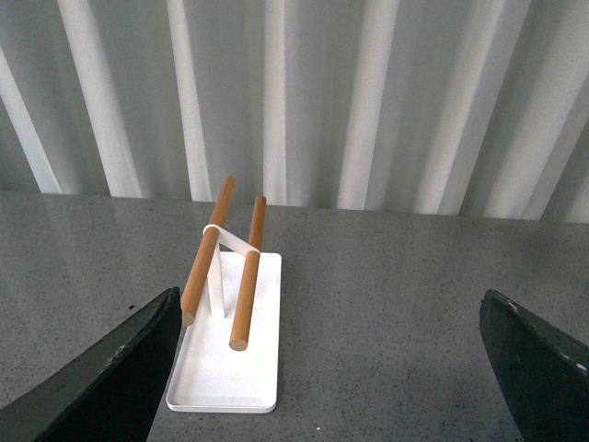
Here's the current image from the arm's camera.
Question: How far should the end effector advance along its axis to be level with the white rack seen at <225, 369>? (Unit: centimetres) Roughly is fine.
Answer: 18

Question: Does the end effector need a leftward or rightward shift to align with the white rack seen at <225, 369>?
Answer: left

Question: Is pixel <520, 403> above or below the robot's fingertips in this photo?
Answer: below

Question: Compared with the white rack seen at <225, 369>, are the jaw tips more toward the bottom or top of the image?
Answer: top

